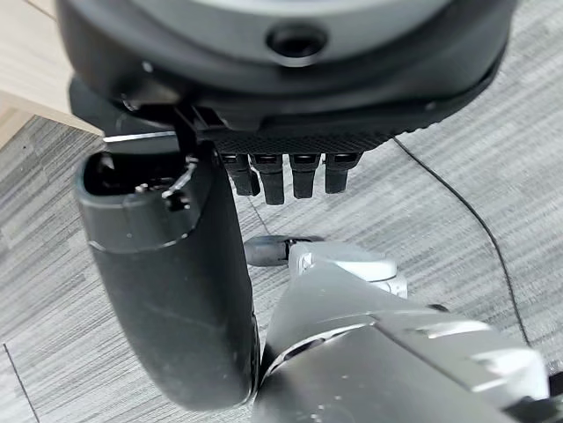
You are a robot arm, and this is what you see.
[INFO] point-to-point distance the surface at column 191, row 300–the surface at column 503, row 315: 29 inches
[INFO] point-to-point distance the surface at column 30, row 342–the surface at column 206, row 260: 45 inches
[INFO] point-to-point distance the surface at column 319, row 369–the surface at column 205, row 265: 2 inches
